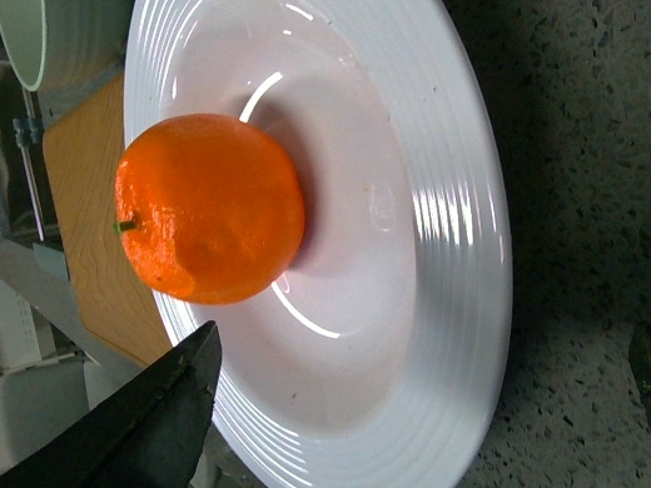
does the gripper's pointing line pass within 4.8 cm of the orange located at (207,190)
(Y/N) N
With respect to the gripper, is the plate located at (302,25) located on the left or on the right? left
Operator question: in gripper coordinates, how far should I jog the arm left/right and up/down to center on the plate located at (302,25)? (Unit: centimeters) left: 3 cm, up: 4 cm
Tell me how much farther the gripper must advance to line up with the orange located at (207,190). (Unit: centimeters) 7 cm
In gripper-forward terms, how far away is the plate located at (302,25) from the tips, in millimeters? 95 mm
